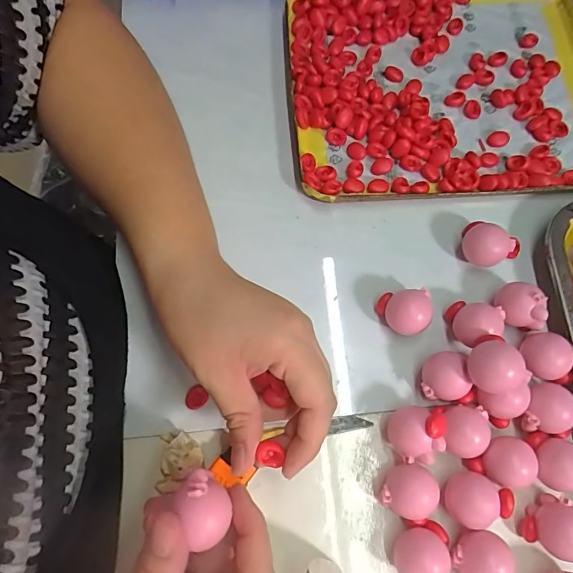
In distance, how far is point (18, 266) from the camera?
0.211 m

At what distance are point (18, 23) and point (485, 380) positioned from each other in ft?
1.096

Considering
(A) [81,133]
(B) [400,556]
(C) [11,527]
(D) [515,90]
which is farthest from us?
(D) [515,90]

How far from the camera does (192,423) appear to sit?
0.856 ft

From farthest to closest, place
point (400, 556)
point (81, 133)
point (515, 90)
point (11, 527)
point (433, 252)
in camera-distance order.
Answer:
point (515, 90)
point (433, 252)
point (81, 133)
point (400, 556)
point (11, 527)

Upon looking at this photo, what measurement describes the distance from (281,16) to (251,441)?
34.2 centimetres

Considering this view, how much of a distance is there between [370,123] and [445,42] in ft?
0.349

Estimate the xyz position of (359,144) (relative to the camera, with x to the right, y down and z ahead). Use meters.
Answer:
(0.056, -0.107, 0.317)

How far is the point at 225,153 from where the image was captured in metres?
0.319

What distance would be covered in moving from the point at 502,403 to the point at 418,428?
0.054 metres

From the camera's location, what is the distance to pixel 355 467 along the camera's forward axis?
0.256 m

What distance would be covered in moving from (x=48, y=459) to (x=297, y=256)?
184 millimetres

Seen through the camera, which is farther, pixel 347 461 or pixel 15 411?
pixel 347 461

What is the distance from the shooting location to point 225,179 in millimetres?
311

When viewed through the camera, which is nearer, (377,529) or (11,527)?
(11,527)

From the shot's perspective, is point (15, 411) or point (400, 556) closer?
point (15, 411)

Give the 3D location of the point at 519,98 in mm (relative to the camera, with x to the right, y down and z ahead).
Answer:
(183, -148, 328)

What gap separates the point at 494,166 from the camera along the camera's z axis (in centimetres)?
31.3

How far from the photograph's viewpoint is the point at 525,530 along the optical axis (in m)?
0.240

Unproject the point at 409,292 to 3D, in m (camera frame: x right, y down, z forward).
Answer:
(0.079, 0.004, 0.266)

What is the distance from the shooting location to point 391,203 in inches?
12.01

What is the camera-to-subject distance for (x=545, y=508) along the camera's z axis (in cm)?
23.9

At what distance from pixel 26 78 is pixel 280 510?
0.301m
